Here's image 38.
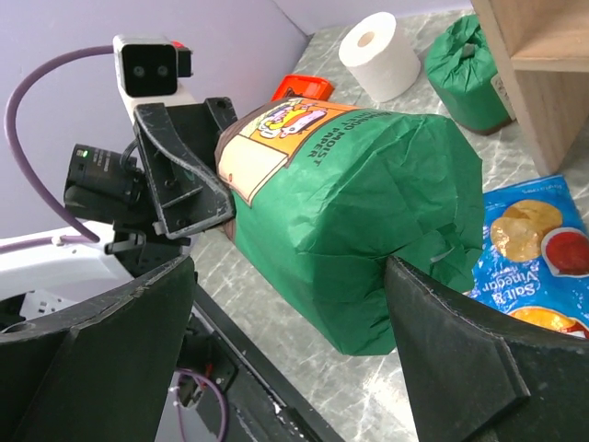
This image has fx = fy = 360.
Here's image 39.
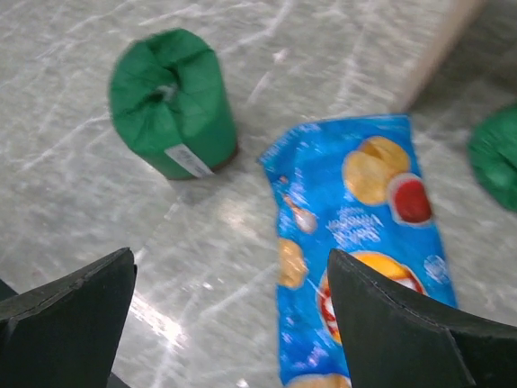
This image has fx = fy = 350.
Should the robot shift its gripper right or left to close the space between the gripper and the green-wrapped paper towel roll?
left
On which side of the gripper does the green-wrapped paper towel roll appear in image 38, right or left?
right
